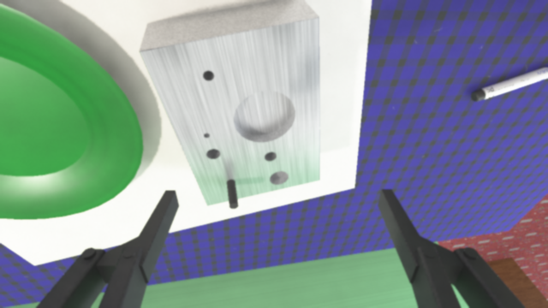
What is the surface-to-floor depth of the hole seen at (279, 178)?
0.8 cm.
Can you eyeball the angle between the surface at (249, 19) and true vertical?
0 degrees.
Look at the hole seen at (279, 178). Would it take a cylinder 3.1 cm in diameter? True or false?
False.
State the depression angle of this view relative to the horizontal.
46 degrees.
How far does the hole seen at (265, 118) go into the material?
1.0 cm.
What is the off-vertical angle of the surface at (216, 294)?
0 degrees.
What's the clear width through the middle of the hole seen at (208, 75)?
0.7 cm.
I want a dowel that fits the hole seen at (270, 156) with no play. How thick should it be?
1.1 cm.
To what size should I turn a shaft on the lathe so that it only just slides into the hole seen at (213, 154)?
1.1 cm.
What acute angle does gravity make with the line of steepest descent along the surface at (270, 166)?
90 degrees.
